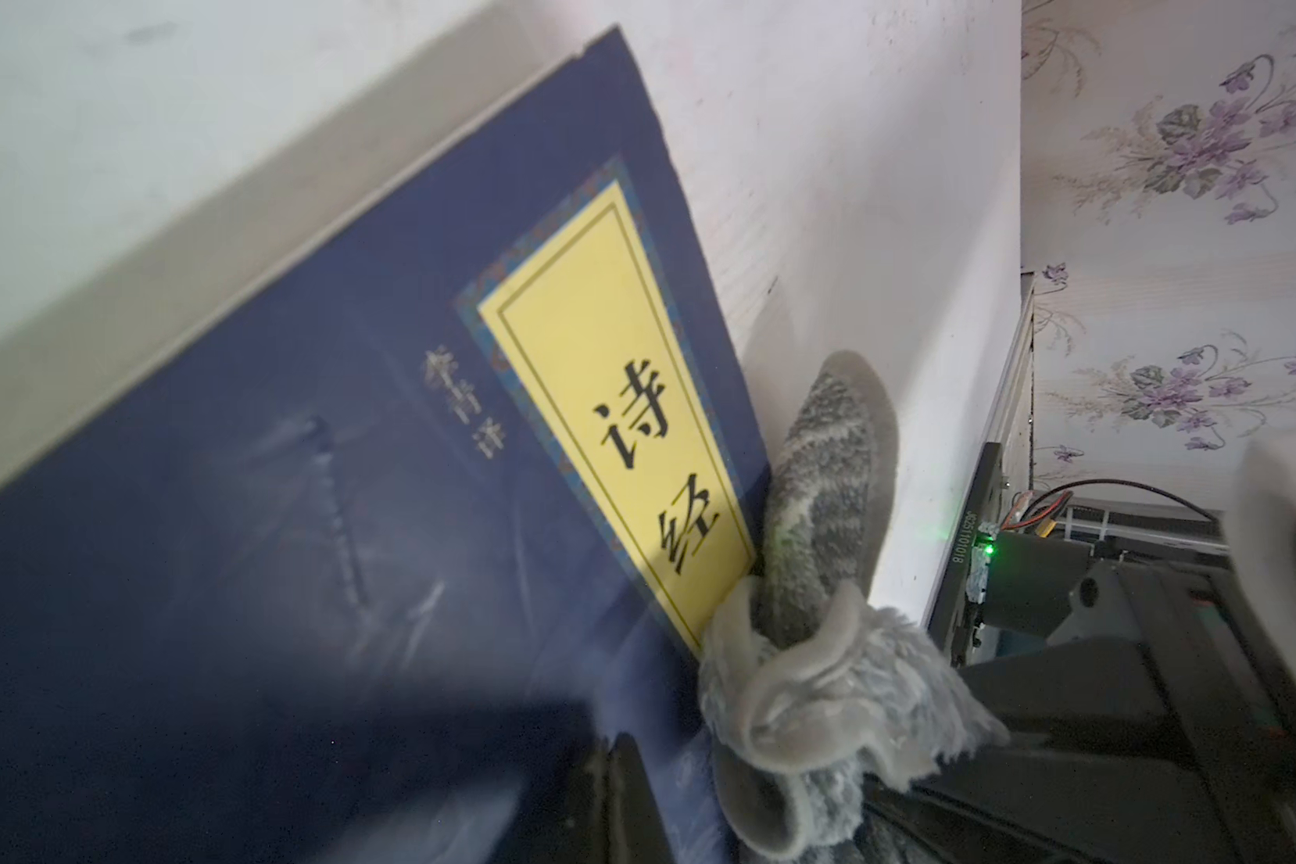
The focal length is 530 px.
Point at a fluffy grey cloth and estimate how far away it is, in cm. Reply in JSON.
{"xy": [829, 689], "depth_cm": 11.2}
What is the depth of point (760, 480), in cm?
13.3
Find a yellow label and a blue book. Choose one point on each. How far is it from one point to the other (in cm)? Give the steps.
Yellow label: pixel (579, 324), depth: about 8.1 cm
Blue book: pixel (250, 669), depth: about 5.9 cm
Gap across the image: about 5.5 cm
Depth gap = 8.1 - 5.9 = 2.2 cm
Distance = sqrt(gap across the image^2 + depth gap^2) = sqrt(5.5^2 + 2.2^2) = 5.9 cm
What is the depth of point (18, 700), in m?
0.047
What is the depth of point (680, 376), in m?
0.103
